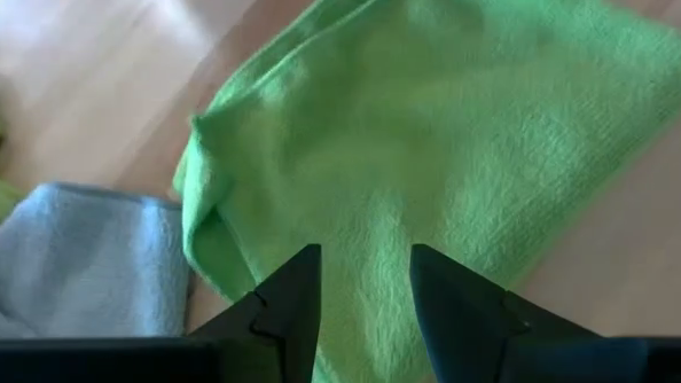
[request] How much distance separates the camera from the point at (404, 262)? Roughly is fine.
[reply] 16 cm
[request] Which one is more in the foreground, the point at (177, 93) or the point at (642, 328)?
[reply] the point at (642, 328)
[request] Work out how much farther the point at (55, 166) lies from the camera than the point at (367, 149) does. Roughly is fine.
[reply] 5 cm
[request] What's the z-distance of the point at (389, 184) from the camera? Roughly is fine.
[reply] 17 cm
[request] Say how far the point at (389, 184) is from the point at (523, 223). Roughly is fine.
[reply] 6 cm
